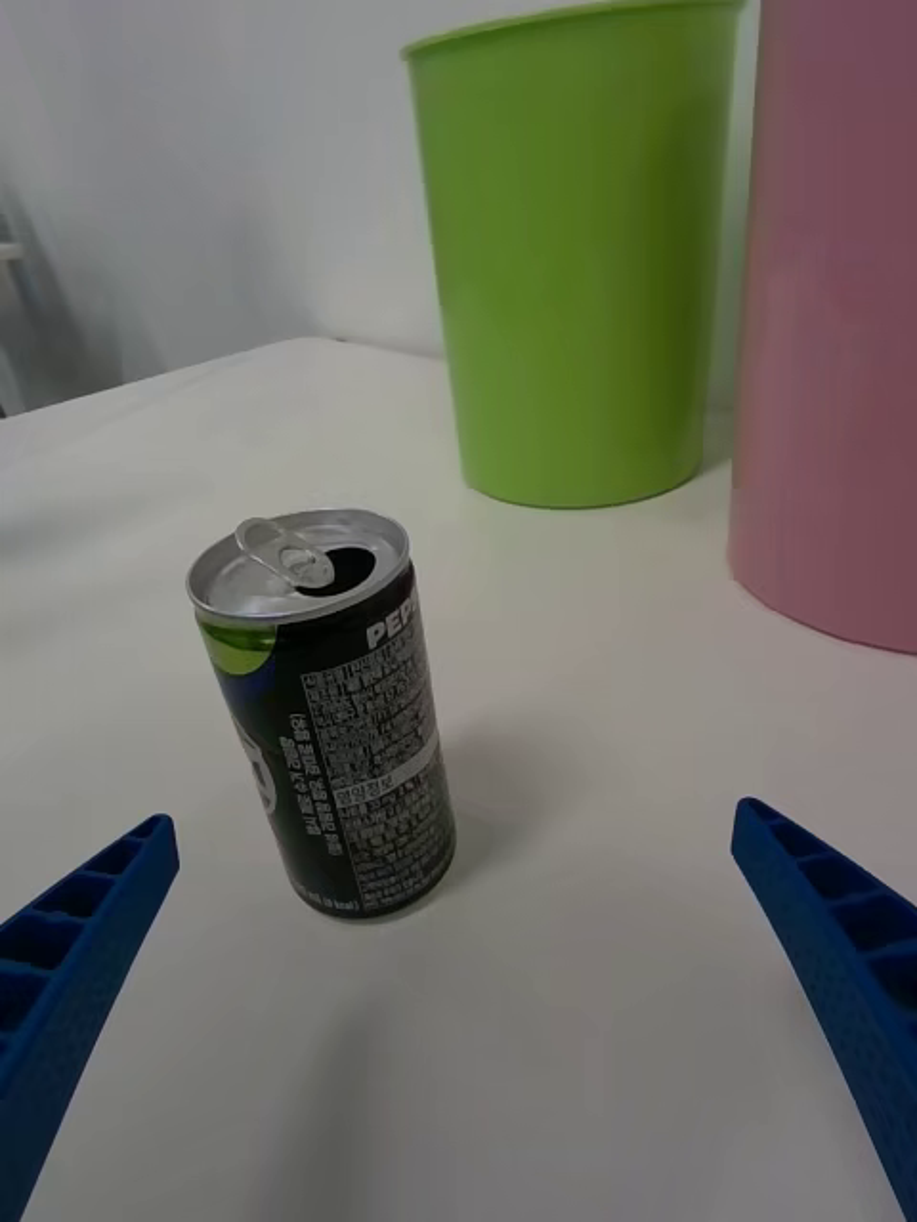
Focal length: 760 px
Input: How long do you think the can is?
Output: 11.2 cm.
Input: Exceeds 10 cm in width: the can?
Output: No.
Input: What depth would a depth sensor at the camera report for the can?
Output: 16.9 cm.
